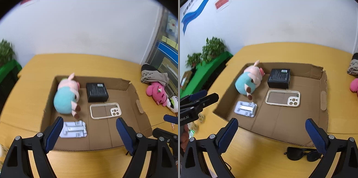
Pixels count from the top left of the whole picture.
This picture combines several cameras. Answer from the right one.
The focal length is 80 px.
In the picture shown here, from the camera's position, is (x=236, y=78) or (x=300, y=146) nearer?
(x=300, y=146)

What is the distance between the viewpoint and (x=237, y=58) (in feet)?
2.549

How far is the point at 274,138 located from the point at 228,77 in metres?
0.540

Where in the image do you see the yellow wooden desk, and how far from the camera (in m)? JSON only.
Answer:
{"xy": [286, 52], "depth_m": 0.619}

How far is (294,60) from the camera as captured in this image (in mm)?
524

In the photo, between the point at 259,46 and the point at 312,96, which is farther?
the point at 259,46

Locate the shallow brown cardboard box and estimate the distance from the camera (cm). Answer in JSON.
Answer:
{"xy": [322, 81], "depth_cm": 33.0}

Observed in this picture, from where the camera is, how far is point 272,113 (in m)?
0.337

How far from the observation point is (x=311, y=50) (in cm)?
57.1

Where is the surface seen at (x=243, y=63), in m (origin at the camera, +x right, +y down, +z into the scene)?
(-0.215, -0.219, 0.669)

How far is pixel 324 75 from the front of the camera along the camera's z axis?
330mm

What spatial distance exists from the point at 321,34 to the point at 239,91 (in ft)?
2.357

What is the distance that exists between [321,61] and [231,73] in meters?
0.683

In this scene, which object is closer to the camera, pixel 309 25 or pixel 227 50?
pixel 309 25

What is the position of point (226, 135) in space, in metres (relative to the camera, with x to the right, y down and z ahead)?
(-0.046, 0.050, 0.073)

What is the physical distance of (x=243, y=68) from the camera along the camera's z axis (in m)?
0.477

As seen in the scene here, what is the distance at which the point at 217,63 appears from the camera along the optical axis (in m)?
0.952

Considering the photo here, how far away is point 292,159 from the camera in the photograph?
203 mm

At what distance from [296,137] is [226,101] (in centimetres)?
37.9
